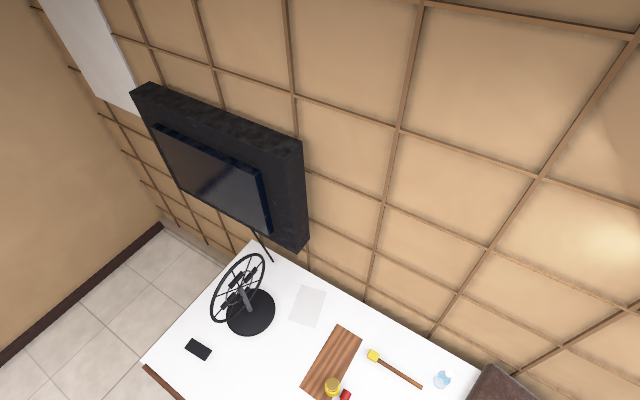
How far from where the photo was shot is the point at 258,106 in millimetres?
1294

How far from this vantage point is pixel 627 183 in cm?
74.1

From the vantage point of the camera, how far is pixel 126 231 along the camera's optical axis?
2.95 m

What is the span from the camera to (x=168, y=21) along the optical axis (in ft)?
4.13

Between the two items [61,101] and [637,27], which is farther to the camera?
[61,101]

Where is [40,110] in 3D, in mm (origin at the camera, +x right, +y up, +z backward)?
(-1792, 574, -2040)

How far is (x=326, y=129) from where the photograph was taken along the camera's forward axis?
1.17 metres

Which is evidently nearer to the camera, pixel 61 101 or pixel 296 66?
pixel 296 66

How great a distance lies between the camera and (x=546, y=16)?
0.63 meters

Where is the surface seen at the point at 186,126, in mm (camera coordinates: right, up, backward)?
(-579, 319, -1380)

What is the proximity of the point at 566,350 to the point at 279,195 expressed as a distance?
1.28 m

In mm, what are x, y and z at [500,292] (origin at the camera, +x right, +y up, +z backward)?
(694, -356, -1224)

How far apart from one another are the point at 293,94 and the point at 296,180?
0.34 m

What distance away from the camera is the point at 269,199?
4.586 feet

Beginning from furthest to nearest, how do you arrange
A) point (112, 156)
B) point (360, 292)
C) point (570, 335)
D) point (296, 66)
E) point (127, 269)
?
point (127, 269), point (112, 156), point (360, 292), point (570, 335), point (296, 66)

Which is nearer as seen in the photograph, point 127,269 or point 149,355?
point 149,355

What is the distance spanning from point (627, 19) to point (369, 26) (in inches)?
20.23

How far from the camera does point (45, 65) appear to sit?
197.2cm

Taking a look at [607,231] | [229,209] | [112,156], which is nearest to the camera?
[607,231]

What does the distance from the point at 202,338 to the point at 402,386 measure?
104.7 centimetres

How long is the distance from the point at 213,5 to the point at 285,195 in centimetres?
71.2

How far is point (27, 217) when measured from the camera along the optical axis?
2218 millimetres

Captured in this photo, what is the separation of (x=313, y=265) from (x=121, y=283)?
77.43 inches
